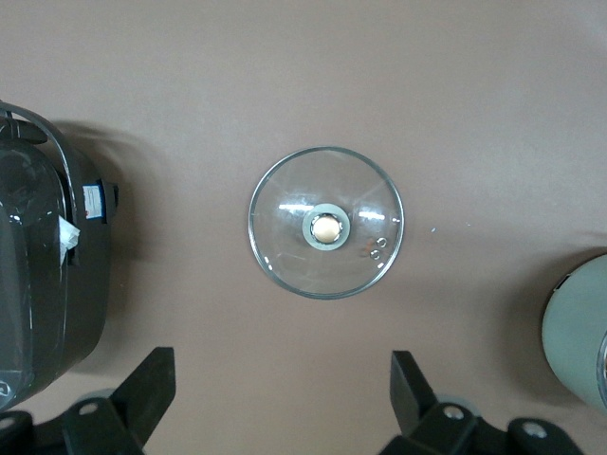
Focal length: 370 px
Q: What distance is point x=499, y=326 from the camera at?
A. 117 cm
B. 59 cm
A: B. 59 cm
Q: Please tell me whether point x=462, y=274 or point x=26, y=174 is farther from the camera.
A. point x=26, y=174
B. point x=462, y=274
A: B. point x=462, y=274
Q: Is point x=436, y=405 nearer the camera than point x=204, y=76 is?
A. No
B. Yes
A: B. Yes
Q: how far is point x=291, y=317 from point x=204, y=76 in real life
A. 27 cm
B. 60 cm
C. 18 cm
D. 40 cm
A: D. 40 cm
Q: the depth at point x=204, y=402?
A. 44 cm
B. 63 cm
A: B. 63 cm
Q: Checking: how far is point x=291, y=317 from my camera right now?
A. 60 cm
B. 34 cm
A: A. 60 cm
